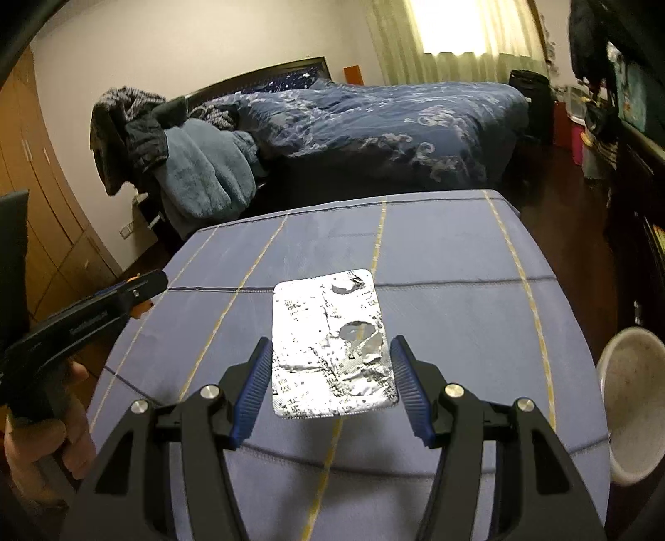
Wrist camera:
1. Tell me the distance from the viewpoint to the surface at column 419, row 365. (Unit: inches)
Somewhere near 3.4in.
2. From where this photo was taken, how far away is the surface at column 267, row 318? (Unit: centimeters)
25.0cm or so.
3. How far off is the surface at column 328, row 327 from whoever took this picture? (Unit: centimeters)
It's about 12.2cm away.
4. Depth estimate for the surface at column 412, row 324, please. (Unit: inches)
Approximately 8.0in.
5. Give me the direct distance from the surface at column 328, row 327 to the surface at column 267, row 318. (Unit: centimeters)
About 14.4cm, straight-line.
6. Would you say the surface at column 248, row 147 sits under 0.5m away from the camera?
No.
